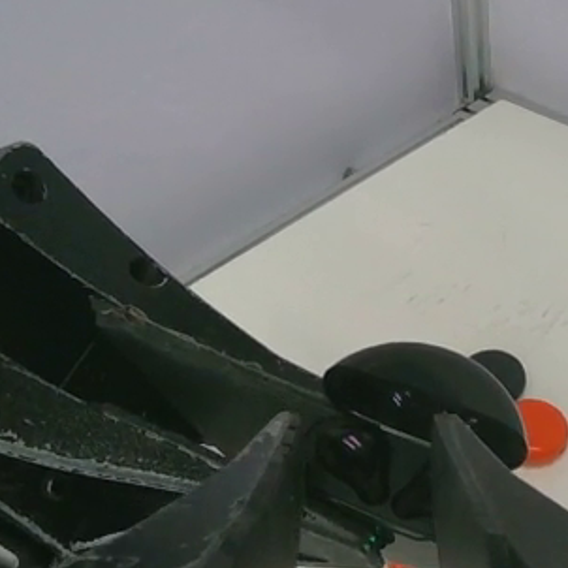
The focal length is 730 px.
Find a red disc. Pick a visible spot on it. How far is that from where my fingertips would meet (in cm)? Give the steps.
Where the fingertips would meet: pixel (368, 430), depth ≈ 14.9 cm
Red disc: pixel (550, 433), depth ≈ 48.7 cm
Ahead = object depth - fingertip depth = 48.7 - 14.9 = 33.8 cm
Right of the fingertips ≈ 11.8 cm
Down from the fingertips ≈ 4.2 cm
Straight-line distance = sqrt(ahead^2 + right^2 + down^2) = sqrt(33.8^2 + 11.8^2 + 4.2^2) = 36.0 cm
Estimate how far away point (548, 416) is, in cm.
49.5
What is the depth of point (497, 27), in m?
0.796
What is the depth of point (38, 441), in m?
0.152
